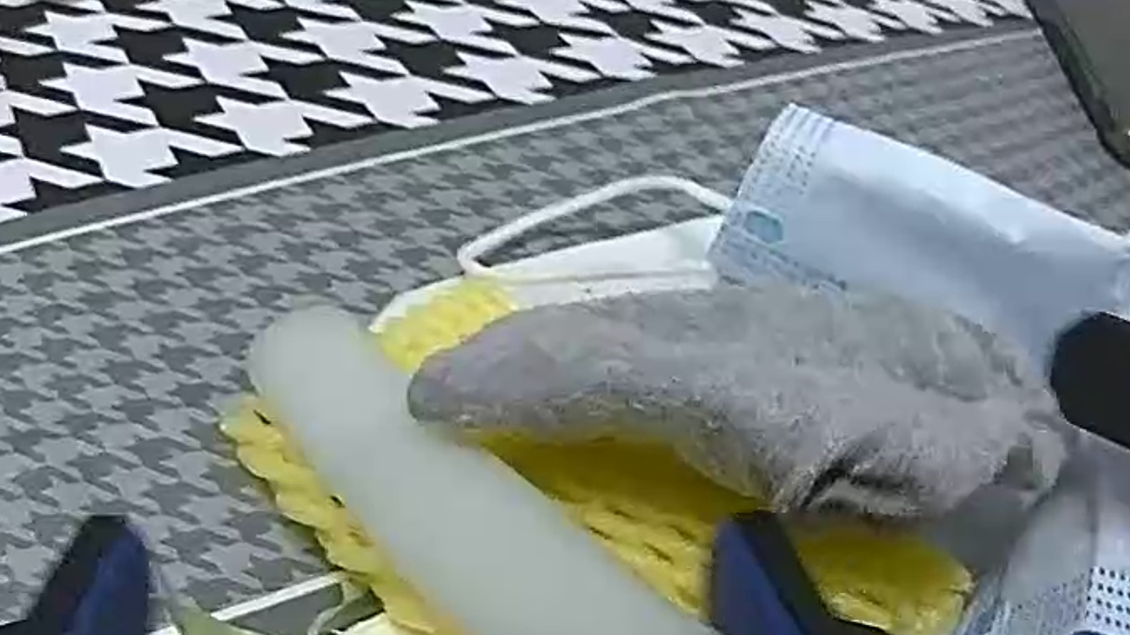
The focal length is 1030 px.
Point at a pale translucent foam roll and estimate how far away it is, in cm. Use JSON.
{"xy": [486, 518], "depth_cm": 12.9}
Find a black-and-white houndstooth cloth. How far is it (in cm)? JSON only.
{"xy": [251, 82], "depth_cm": 27.4}
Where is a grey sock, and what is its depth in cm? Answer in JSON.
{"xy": [770, 392], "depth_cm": 12.9}
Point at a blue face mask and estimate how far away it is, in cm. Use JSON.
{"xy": [921, 233], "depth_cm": 18.5}
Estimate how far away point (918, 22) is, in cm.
34.7
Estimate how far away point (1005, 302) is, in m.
0.179
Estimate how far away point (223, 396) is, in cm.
19.2
